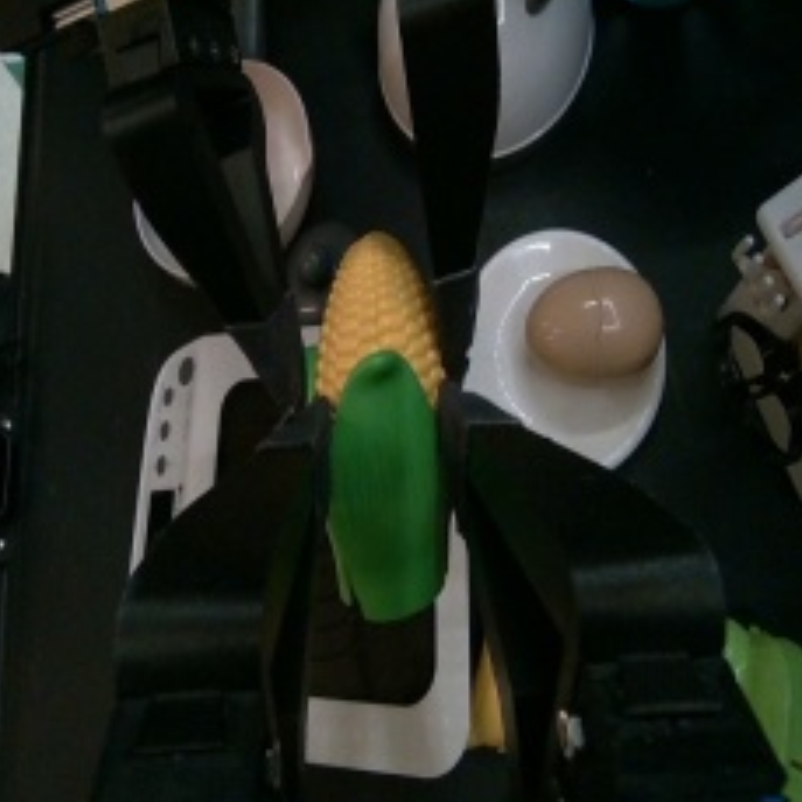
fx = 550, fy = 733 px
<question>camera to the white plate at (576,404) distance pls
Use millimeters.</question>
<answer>254 millimeters.</answer>
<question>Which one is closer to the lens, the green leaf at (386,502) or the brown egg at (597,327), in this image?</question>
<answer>The green leaf.</answer>
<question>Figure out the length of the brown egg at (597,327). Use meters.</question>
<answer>0.055 meters.</answer>
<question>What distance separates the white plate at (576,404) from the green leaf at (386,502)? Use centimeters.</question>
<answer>15.2 centimeters.</answer>
